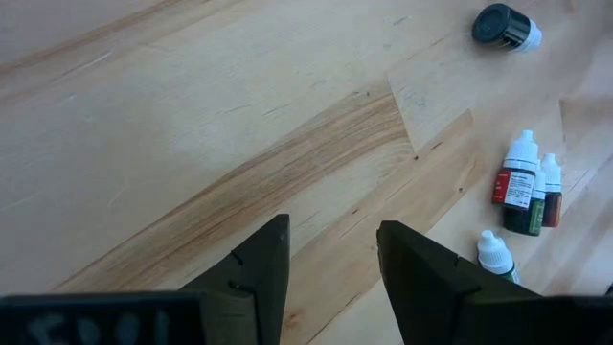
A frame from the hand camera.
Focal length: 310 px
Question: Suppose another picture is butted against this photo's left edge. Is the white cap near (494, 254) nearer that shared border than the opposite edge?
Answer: no

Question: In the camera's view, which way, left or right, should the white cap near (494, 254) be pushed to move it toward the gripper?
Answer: left

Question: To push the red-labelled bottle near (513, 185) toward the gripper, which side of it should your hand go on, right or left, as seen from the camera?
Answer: right

